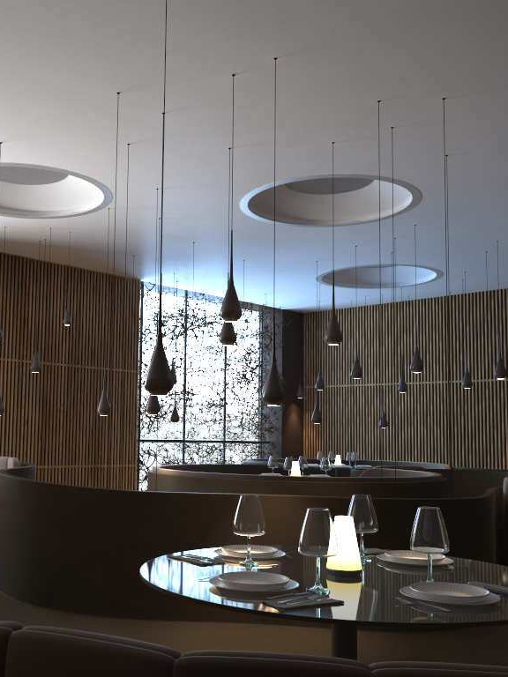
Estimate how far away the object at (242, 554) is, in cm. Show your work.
Opposite edges: (216, 553), (286, 553)
Physical size ≈ 32.3 cm
Size in the image = 286 - 216 = 70 px
Focal length ≈ 780 px
Depth = focal length · physical size / size in the image = 780 · 32.3 / 70 = 359.9 cm
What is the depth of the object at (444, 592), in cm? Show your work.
Opposite edges: (400, 589), (487, 595)
Physical size ≈ 30.6 cm
Size in the image = √((487 - 400)² + (595 - 589)²) = 87 px
Depth = focal length · physical size / size in the image = 780 · 30.6 / 87 = 274.3 cm
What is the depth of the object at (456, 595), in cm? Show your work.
Opposite edges: (399, 590), (499, 596)
Physical size ≈ 35.1 cm
Size in the image = √((499 - 399)² + (596 - 590)²) = 100 px
Depth = focal length · physical size / size in the image = 780 · 35.1 / 100 = 273.8 cm
